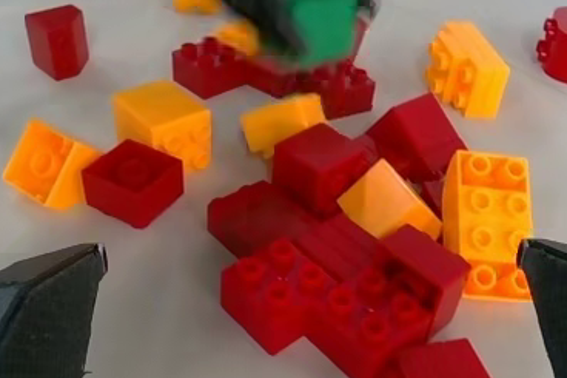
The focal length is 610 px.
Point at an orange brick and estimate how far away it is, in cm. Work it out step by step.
Pixel: (46, 162)
Endpoints: (16, 150), (81, 182)
Apparent size = sqrt((81 - 16)^2 + (182 - 150)^2) = 72 px
True size: about 3.3 cm
Distance = focal length * true size / apparent size = 610 * 3.3 / 72 = 28.0 cm
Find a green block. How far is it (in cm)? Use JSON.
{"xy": [321, 8], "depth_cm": 27.5}
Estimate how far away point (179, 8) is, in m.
0.432
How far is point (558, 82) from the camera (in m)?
0.402
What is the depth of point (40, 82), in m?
0.348
